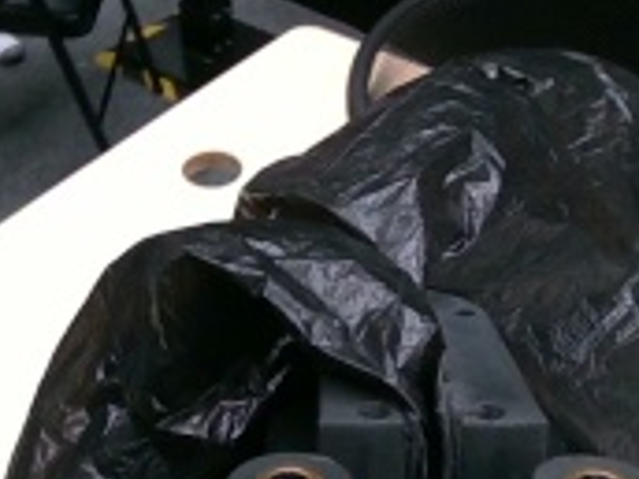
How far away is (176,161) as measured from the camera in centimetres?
69.0

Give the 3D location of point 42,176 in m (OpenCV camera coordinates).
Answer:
(-0.565, -0.125, 1.675)

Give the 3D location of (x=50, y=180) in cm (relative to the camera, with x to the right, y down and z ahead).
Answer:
(-54.8, -11.7, 166.9)

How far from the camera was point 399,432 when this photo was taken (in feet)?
0.262

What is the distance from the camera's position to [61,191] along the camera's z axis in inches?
25.80

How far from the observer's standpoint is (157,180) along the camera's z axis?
0.670 meters

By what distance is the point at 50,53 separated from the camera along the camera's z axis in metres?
2.019

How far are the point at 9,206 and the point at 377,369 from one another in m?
1.640

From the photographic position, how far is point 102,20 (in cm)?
213.4

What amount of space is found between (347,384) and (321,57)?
0.756 m

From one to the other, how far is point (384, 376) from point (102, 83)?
6.336ft

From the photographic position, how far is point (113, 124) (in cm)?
182.1

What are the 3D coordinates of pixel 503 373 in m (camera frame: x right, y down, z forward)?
(0.020, 0.015, 0.088)

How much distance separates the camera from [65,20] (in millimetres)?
1336

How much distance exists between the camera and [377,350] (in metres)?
0.089
